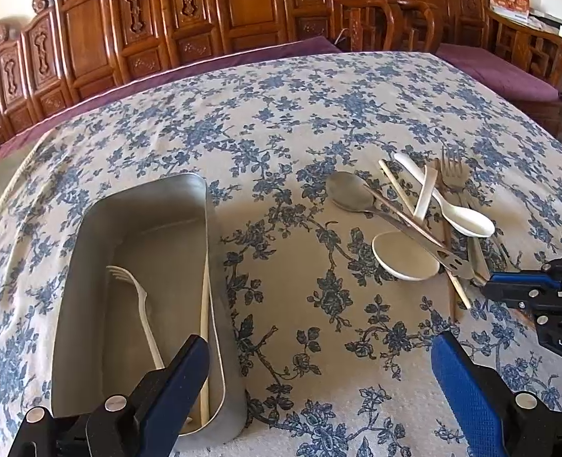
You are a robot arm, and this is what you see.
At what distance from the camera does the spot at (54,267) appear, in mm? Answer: 289 millimetres
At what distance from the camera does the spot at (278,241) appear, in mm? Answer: 273 millimetres
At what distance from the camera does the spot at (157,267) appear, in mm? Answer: 267 millimetres
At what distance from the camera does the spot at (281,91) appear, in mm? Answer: 503 millimetres
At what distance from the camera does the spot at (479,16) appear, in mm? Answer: 1091 millimetres
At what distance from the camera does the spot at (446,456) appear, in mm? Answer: 136 millimetres
